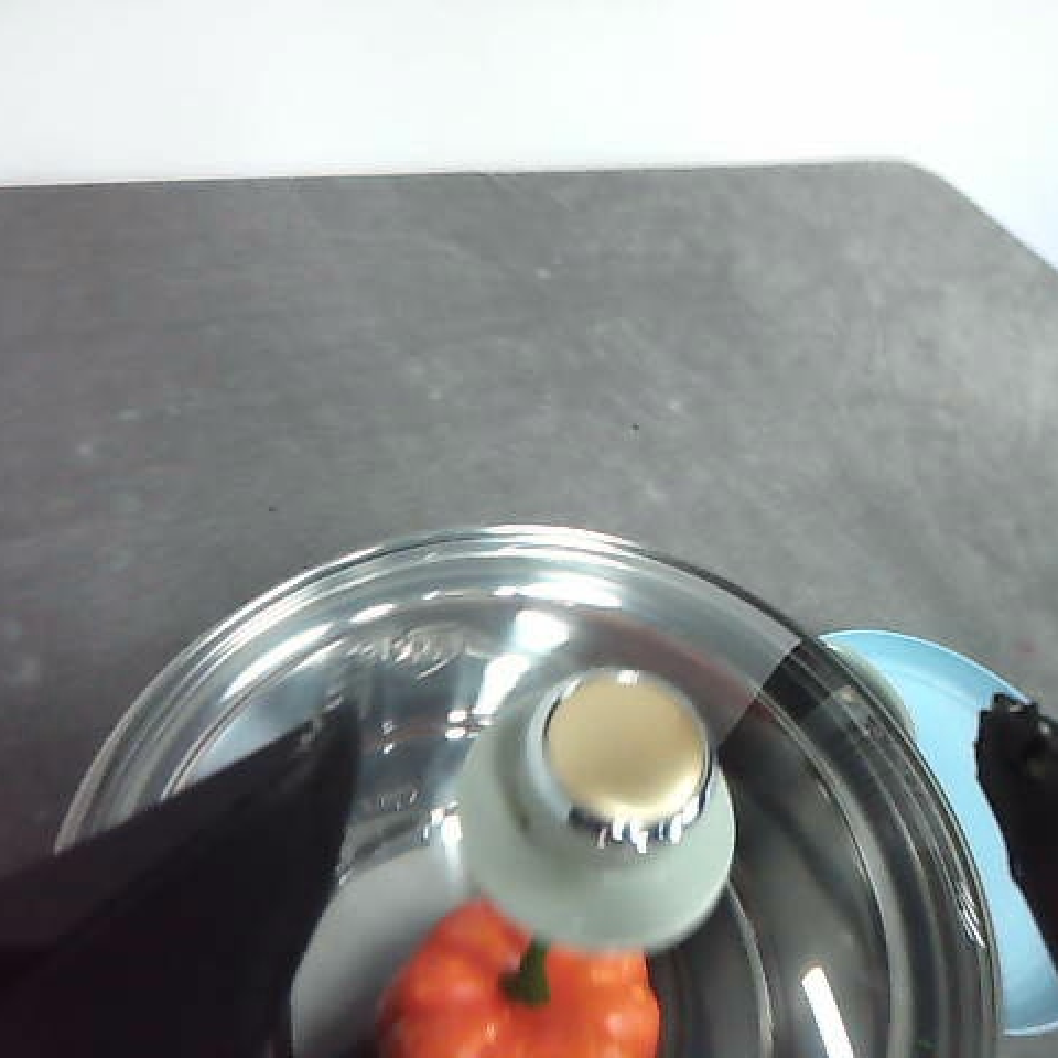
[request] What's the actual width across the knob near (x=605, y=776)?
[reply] 2.6in
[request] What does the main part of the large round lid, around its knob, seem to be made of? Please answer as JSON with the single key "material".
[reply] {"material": "glass"}
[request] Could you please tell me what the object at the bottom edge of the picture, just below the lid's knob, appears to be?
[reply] It looks like a small orange pumpkin with a green stem.
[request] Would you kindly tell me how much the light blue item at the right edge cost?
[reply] Sorry, the photo can't show that.
